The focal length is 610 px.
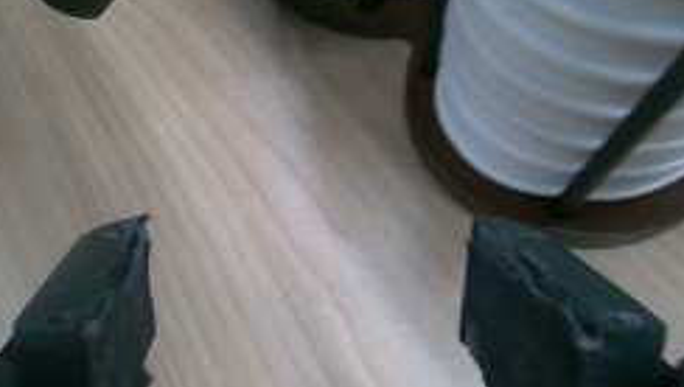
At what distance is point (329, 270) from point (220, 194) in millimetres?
49

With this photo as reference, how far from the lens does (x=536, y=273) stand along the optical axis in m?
0.084

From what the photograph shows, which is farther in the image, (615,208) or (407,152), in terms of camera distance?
(407,152)

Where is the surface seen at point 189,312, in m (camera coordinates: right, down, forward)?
(-0.051, 0.040, 0.196)

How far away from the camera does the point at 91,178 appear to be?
221 millimetres

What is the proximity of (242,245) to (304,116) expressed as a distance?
0.055 m

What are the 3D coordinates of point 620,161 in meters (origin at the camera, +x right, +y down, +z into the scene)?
(0.066, -0.007, 0.158)

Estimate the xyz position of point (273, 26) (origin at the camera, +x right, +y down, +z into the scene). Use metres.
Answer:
(-0.028, -0.067, 0.249)

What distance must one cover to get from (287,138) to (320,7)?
5.4cm

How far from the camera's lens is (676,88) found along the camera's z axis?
128 millimetres

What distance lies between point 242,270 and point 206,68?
0.287ft

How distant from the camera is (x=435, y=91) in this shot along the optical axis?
0.216m

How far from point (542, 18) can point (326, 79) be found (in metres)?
0.107

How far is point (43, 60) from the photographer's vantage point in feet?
0.816

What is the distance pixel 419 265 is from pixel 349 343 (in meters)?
0.034

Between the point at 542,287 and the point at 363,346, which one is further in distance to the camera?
the point at 363,346

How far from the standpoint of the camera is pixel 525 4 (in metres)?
0.141

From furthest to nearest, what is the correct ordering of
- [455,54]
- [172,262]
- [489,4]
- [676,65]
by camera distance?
[172,262] > [455,54] > [489,4] > [676,65]

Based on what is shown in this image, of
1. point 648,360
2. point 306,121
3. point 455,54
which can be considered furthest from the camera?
point 306,121

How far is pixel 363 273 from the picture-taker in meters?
0.200

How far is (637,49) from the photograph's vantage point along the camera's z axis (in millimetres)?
131

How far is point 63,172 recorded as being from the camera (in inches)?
8.79

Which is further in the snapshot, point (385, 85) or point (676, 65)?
point (385, 85)
